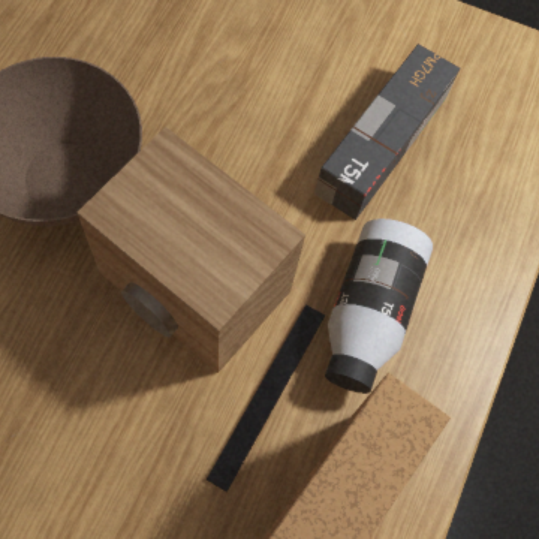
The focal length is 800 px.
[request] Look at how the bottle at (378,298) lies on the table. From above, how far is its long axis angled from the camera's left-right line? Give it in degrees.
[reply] 70
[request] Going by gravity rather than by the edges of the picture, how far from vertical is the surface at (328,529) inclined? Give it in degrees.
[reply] 90
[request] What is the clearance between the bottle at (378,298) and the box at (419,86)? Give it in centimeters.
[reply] 1.5
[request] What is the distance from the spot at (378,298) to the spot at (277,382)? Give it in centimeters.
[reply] 8.6
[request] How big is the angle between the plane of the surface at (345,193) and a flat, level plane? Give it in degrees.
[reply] 90
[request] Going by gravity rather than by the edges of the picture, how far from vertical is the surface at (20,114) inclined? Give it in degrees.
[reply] 33
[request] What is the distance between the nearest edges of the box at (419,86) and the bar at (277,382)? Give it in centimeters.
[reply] 7.4
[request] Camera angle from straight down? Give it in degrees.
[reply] 22
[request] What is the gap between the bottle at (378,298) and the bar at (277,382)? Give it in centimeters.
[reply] 1.0
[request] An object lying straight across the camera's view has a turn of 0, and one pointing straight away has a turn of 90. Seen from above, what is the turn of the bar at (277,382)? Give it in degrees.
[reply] 61
